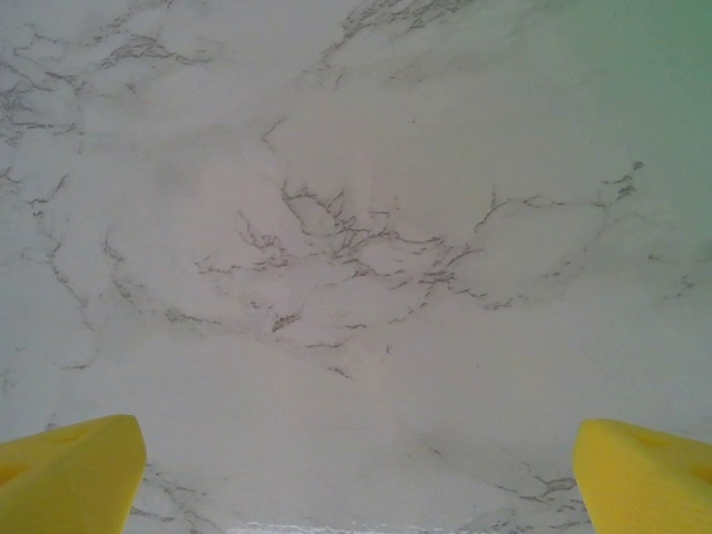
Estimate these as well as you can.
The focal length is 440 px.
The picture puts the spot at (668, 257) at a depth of 6.4 inches.
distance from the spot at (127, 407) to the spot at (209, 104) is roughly 6.2 inches
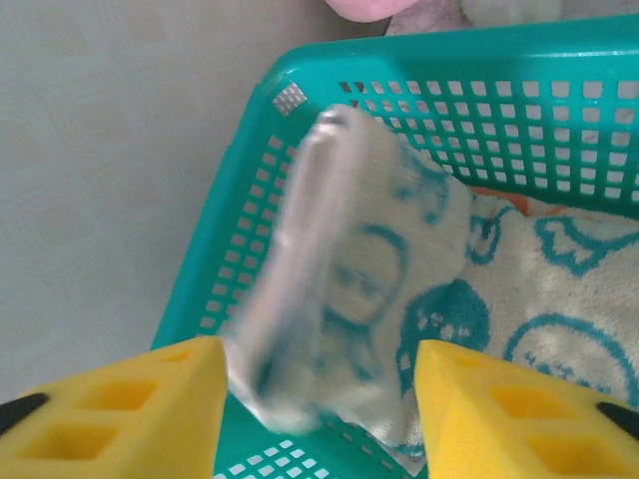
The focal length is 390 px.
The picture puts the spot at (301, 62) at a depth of 8.1 inches.
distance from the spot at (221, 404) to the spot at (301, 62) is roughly 6.9 inches
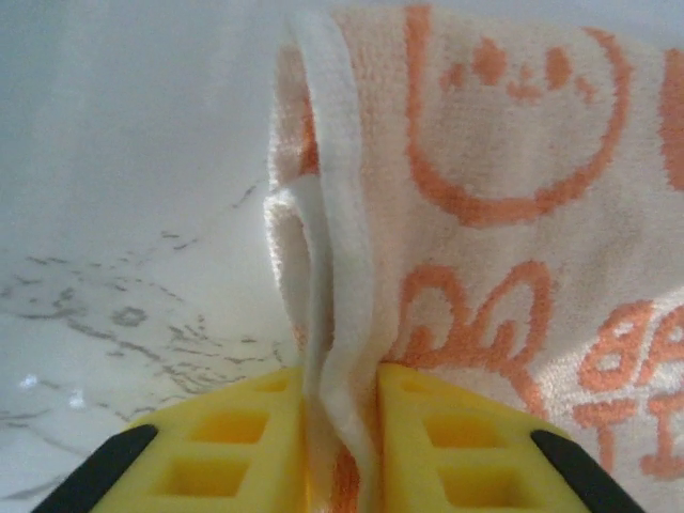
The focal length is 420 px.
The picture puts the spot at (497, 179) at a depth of 3.5 inches.
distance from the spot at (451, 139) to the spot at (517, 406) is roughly 2.6 inches
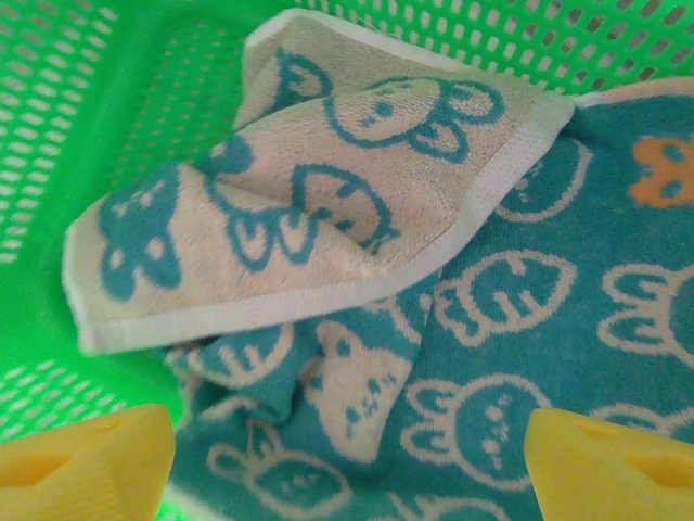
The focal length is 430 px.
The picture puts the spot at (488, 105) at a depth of 6.4 inches.
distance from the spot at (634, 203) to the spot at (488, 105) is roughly 3.0 inches
